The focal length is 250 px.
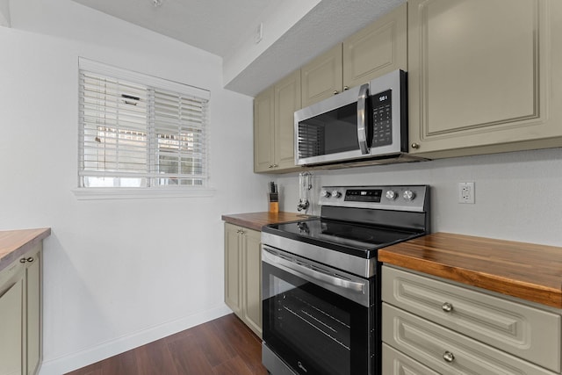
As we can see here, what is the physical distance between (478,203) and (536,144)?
1.25 feet

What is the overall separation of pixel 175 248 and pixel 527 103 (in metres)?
2.39

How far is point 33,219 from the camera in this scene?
1.62m

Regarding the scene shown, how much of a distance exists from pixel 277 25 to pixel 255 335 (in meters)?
2.41

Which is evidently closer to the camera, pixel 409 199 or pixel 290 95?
pixel 409 199

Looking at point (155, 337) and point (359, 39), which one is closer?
point (359, 39)

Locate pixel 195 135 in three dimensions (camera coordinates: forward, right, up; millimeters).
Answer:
(2361, -814, 493)

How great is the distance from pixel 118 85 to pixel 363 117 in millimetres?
1879

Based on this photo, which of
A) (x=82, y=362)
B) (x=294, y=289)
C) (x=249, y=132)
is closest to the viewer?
(x=294, y=289)

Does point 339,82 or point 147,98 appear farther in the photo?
point 147,98

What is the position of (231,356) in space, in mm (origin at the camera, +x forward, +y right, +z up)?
(1839, -367, -1255)

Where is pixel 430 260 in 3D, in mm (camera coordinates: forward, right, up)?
(902, 544, -265)

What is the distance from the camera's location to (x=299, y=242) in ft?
4.52

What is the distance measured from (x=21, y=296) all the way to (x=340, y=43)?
2.31 meters

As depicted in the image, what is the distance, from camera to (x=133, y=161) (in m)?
2.01

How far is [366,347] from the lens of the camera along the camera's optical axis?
3.43 feet

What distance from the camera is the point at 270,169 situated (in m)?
2.37

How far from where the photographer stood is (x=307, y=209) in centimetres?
231

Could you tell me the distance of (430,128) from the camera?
1.22 m

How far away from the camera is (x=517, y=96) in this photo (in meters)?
0.97

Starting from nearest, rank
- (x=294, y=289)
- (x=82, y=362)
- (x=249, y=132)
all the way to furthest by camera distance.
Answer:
(x=294, y=289) < (x=82, y=362) < (x=249, y=132)

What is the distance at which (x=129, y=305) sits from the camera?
197cm

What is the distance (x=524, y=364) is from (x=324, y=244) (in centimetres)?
74
